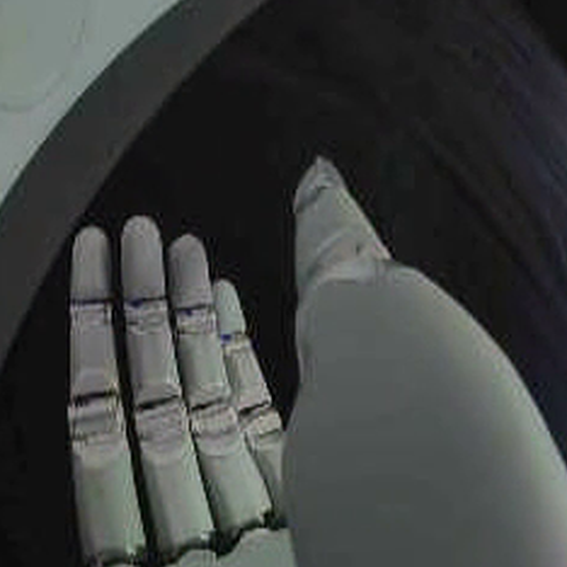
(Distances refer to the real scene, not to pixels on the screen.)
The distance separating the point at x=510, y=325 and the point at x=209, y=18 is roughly 97 cm.
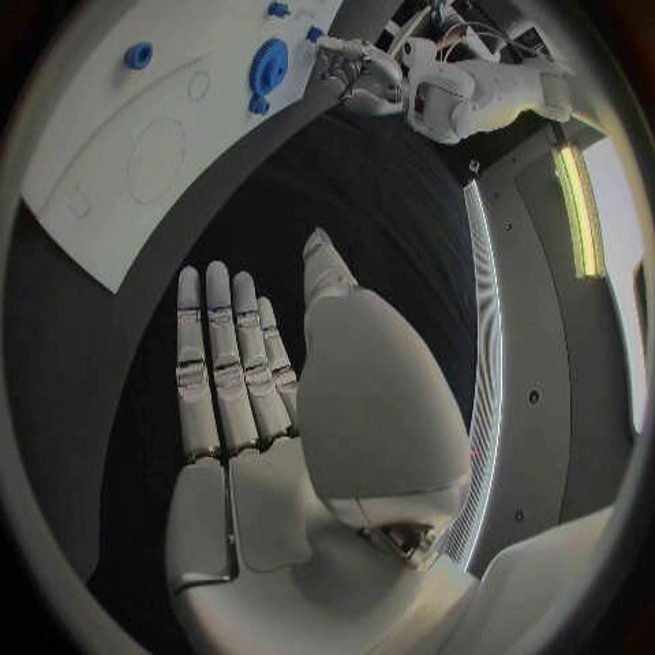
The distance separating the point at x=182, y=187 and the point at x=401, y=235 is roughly 109 cm.
